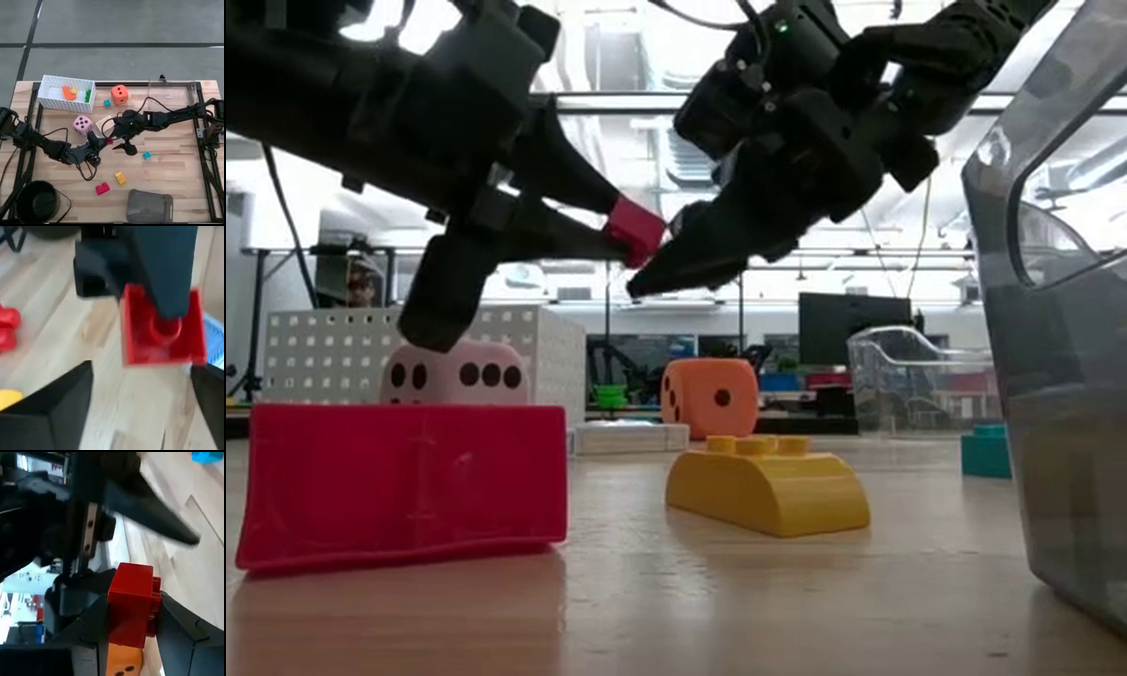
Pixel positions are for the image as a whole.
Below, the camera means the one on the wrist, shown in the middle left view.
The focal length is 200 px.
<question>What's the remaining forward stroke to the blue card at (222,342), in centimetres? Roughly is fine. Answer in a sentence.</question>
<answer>The along-axis distance from the fingertips to the blue card at (222,342) works out to 10 centimetres.</answer>
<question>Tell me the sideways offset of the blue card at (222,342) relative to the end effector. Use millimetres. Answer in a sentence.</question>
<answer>The left/right gap between the gripper fingers and the blue card at (222,342) measures 89 millimetres to the right.</answer>
